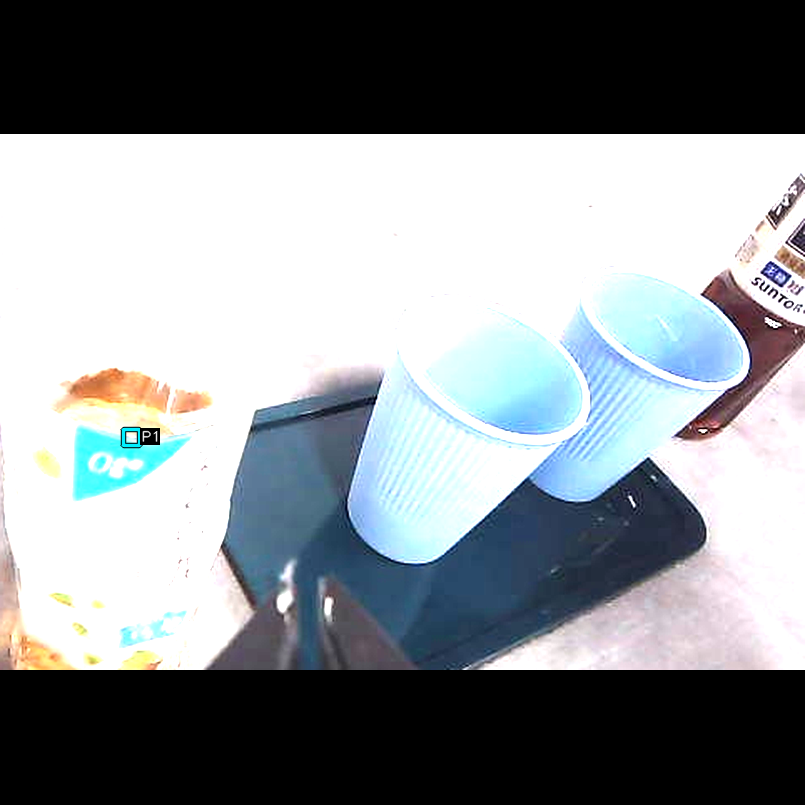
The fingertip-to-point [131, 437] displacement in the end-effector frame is 3.8 cm left, 1.3 cm up and 4.2 cm forward.
